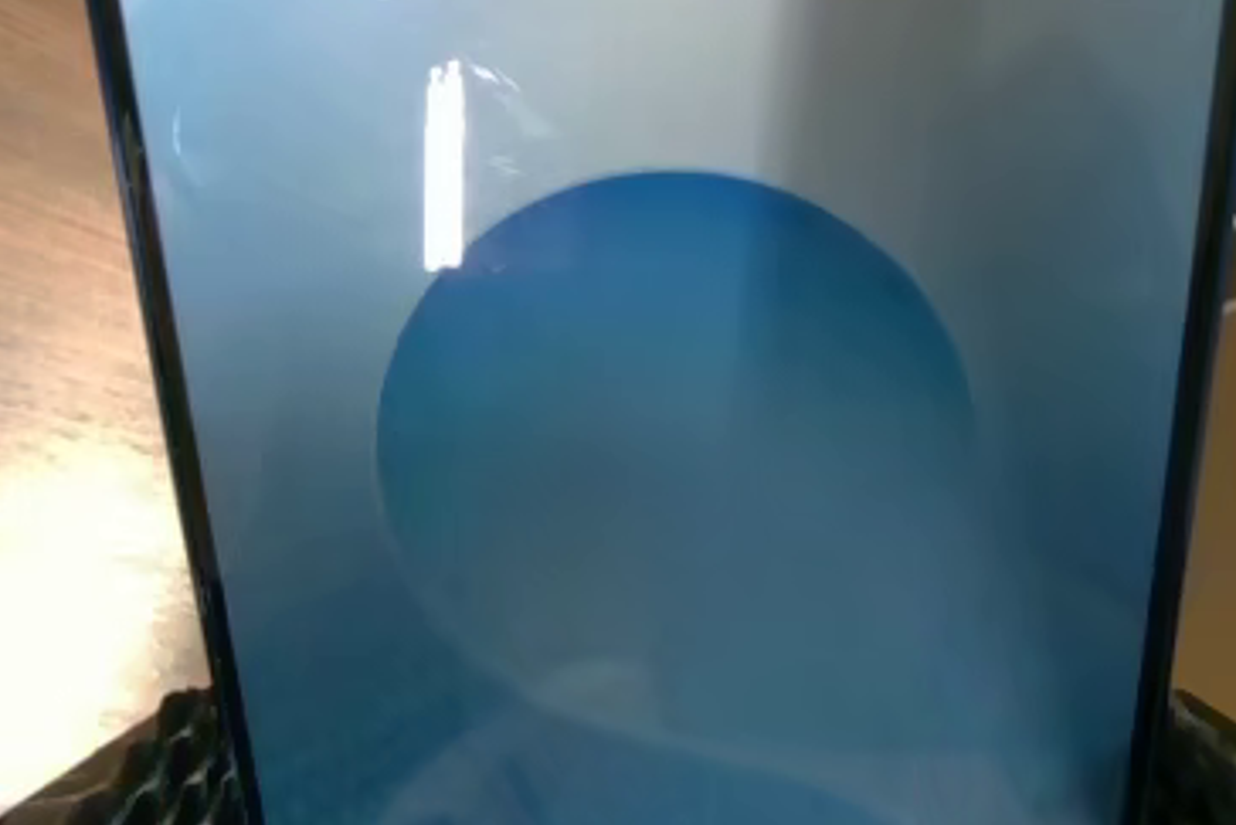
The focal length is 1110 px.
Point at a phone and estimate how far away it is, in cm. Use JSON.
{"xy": [677, 72], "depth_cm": 7.2}
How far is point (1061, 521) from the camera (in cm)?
8.2
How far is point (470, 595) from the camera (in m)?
0.083
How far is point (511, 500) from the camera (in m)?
0.081
